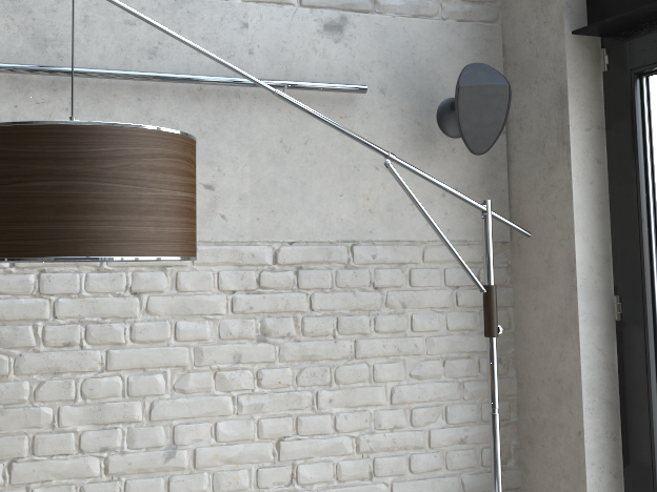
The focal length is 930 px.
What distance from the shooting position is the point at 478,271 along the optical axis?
3.33 metres

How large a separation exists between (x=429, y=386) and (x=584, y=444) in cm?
51

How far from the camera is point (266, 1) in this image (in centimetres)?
301

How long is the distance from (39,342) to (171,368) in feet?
1.34

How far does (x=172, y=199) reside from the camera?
1904 mm

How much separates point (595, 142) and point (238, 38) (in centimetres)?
122

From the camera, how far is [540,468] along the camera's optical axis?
3263mm

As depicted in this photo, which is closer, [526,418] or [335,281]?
[335,281]

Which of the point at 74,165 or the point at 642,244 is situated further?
the point at 642,244

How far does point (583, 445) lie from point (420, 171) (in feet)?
3.44

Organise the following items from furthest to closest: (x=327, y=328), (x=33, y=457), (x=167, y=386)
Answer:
(x=327, y=328) > (x=167, y=386) > (x=33, y=457)

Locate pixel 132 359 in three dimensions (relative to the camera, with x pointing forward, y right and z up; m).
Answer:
(2.80, -0.59, -0.34)

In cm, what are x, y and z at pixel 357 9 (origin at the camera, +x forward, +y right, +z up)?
(315, 10, 81)

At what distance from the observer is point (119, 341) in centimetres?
278

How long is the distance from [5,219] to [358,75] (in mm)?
1651

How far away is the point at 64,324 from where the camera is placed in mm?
2722

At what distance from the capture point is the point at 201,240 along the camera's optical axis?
2.90 metres

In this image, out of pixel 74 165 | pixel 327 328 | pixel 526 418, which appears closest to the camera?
pixel 74 165

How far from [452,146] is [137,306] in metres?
1.24

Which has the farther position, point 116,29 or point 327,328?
point 327,328

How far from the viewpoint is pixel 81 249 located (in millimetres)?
1766

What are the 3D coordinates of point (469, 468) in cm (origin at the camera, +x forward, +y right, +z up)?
(329, 47, -75)

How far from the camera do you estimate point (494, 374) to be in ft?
9.45
